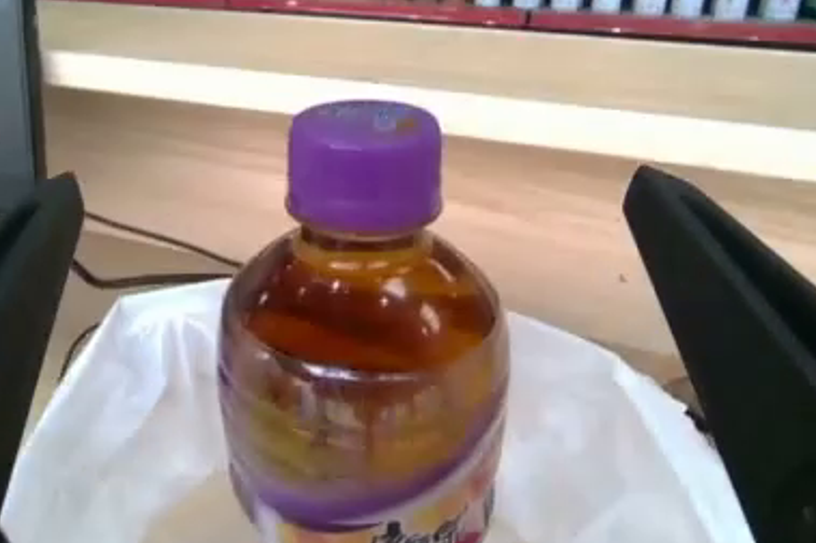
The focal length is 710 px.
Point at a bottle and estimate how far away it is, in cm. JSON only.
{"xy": [362, 371], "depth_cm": 13.1}
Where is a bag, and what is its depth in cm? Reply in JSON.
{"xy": [138, 416], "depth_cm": 22.9}
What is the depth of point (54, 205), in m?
0.111
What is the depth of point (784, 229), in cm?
34.6
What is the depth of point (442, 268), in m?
0.142
